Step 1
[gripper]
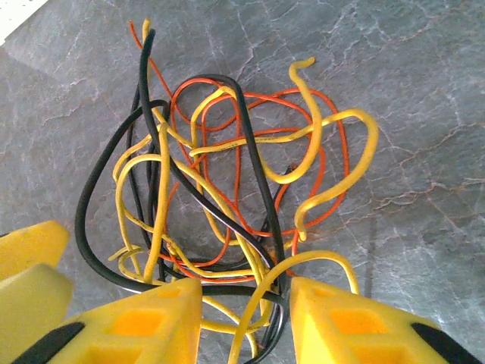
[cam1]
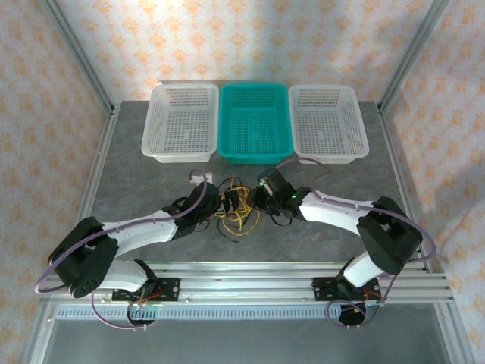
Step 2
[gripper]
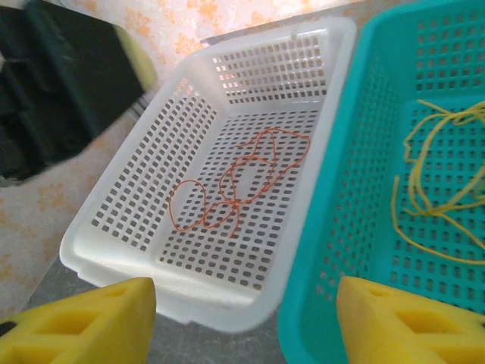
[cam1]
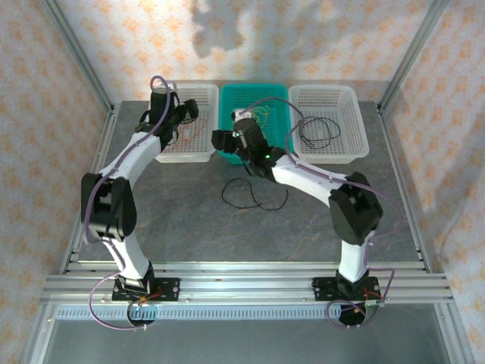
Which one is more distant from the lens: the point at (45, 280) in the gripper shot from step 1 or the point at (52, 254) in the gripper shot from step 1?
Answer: the point at (52, 254) in the gripper shot from step 1
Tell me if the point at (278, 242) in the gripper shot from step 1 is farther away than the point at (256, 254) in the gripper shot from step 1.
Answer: no
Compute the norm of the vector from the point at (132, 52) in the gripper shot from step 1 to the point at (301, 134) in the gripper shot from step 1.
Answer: about 0.137 metres
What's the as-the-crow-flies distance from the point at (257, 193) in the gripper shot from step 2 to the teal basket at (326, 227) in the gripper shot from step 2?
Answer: about 0.170 metres
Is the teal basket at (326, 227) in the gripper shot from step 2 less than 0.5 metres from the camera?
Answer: yes
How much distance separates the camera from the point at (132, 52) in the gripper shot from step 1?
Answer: about 0.200 metres
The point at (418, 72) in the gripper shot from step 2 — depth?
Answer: about 0.330 metres
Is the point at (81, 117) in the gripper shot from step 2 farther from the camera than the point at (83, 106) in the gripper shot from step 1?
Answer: no
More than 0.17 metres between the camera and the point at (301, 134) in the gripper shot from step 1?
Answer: no
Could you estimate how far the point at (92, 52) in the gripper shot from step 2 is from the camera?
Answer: about 0.132 metres
